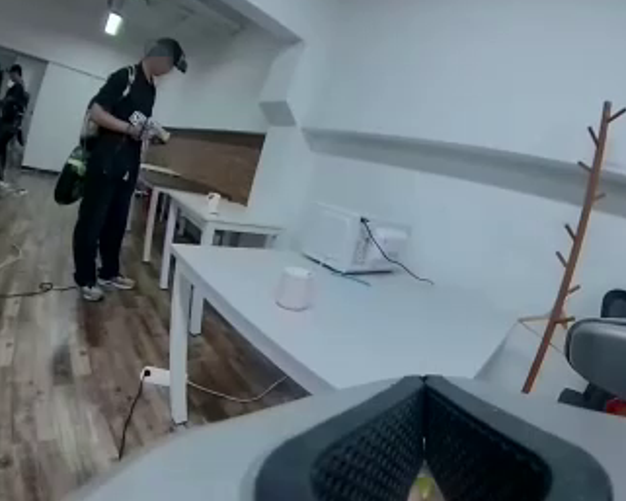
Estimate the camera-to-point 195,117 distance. 404.3 cm.
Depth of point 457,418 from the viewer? 8.0 cm.
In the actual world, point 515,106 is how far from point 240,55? 339.8 cm.
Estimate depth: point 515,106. 106.6 cm.
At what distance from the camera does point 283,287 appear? 77.4 cm.
